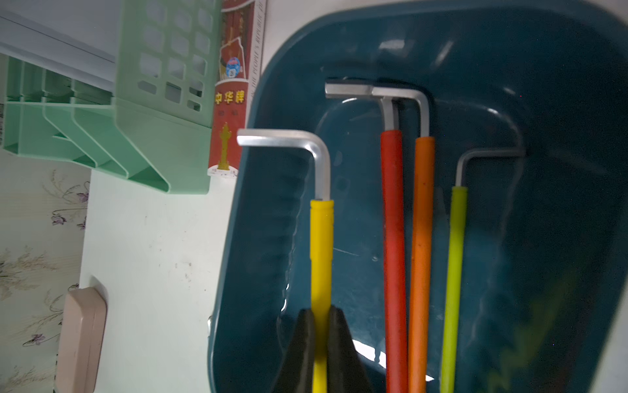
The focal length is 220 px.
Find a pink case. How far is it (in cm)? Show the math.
Position in the image: (86, 306)
Opposite edges: (60, 338), (101, 343)
Size in the image = sqrt((101 - 60)^2 + (343 - 338)^2) = 41 px
Actual size ≈ 6.5 cm
Distance from the camera = focal length * actual size / size in the image = 220 * 6.5 / 41 = 34.9 cm
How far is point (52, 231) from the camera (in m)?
0.40
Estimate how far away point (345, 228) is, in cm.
17.1
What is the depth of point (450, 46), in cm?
10.8
